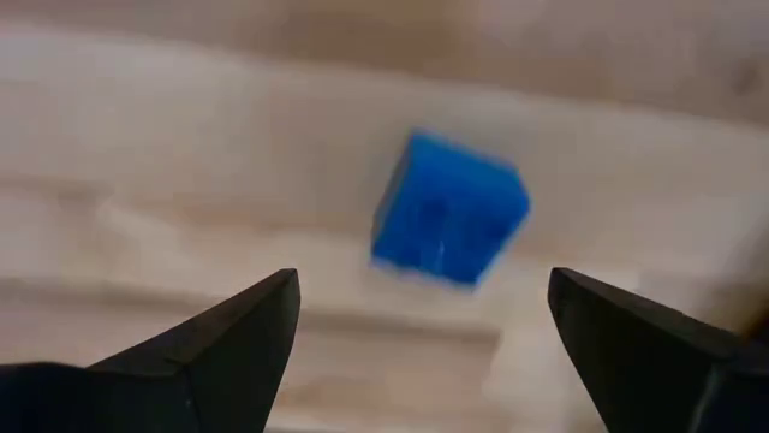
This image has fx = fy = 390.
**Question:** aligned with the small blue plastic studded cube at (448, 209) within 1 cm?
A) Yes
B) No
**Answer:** B

